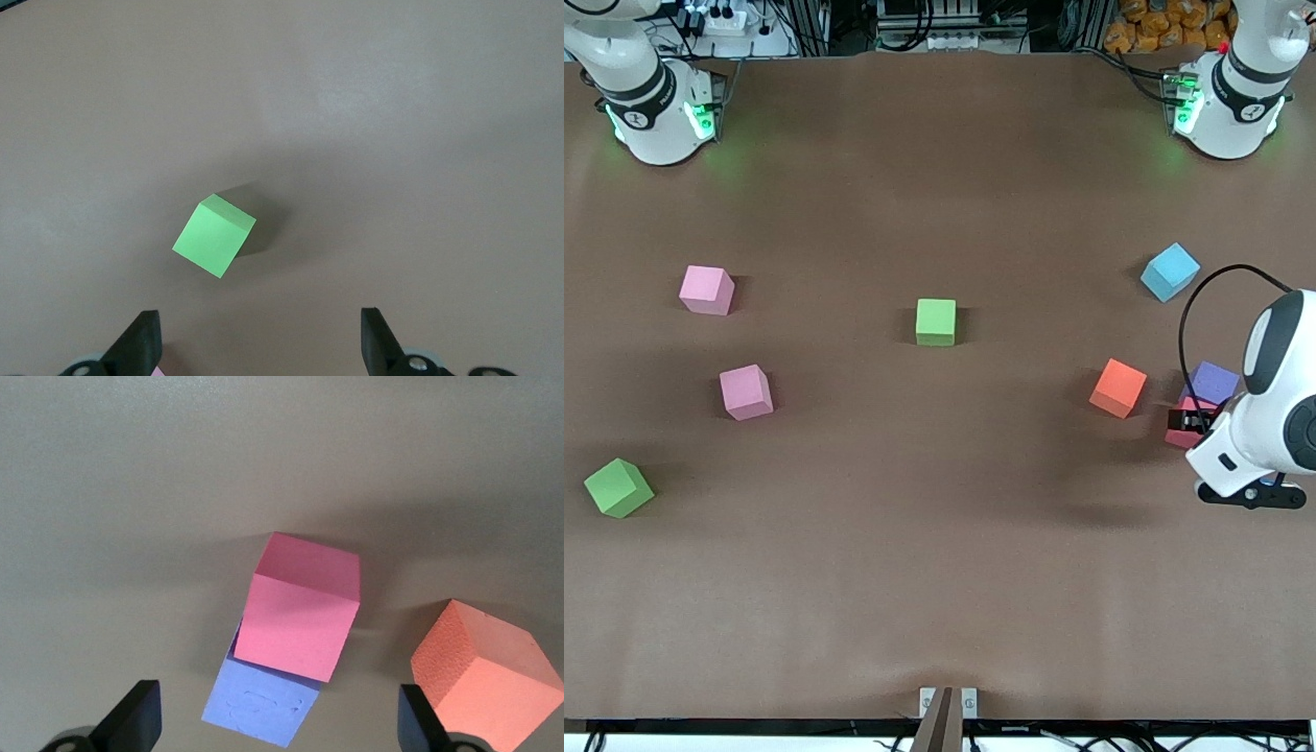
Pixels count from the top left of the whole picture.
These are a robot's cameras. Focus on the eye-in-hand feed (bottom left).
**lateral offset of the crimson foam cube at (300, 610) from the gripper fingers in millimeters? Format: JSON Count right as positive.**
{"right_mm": 8}

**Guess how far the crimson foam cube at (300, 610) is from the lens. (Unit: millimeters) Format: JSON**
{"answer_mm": 222}

